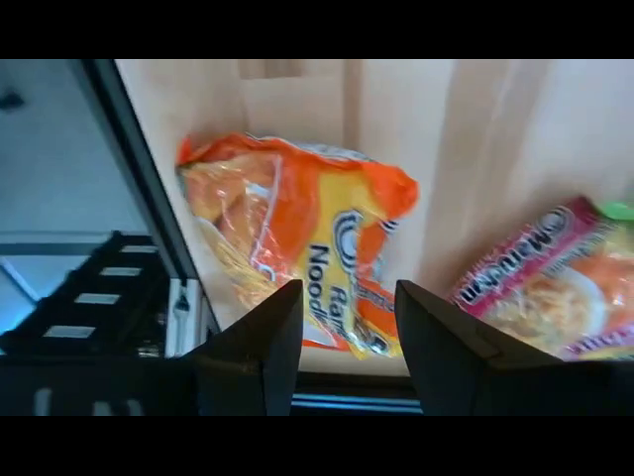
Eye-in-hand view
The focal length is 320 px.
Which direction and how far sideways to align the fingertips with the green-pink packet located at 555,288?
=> Right 4 inches
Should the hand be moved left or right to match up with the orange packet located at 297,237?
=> Left
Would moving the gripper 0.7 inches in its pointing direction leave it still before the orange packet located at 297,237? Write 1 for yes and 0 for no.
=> 1
